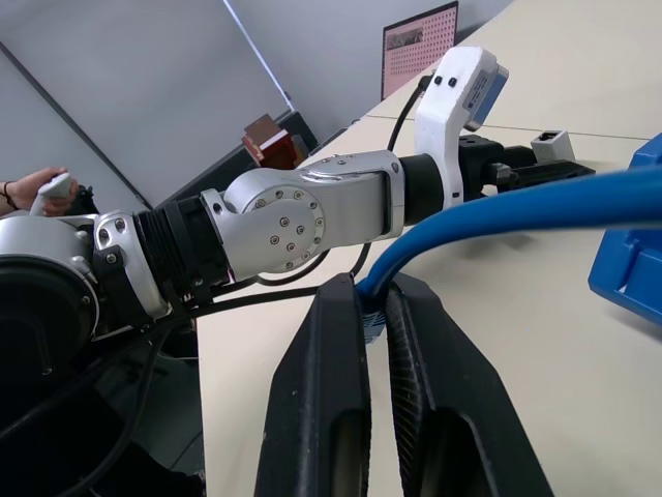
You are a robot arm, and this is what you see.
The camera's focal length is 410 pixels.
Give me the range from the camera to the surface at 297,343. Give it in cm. 7.2 cm
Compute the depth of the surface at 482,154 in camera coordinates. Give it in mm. 257 mm
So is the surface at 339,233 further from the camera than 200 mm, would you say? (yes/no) yes
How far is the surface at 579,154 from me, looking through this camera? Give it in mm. 312 mm
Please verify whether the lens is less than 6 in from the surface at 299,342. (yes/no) yes
